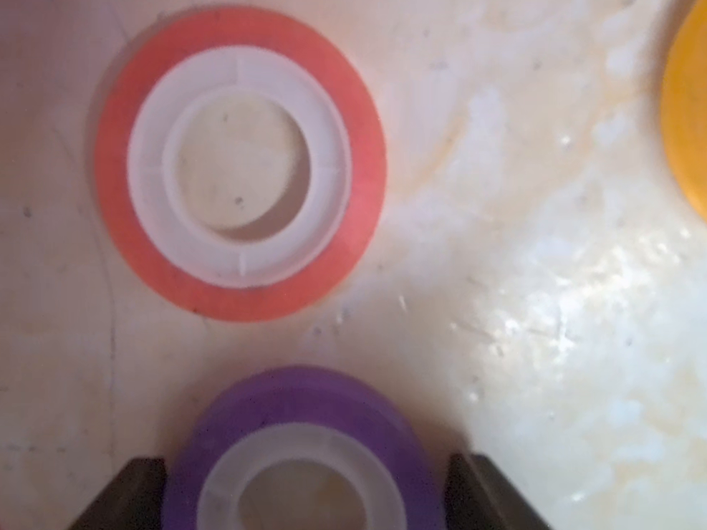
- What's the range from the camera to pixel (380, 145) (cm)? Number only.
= 8.2
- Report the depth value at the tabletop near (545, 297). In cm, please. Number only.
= 9.7
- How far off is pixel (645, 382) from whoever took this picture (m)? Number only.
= 0.102
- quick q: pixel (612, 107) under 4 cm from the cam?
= No.
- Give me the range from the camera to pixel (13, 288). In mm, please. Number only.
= 90
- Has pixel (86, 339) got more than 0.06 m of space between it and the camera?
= Yes.
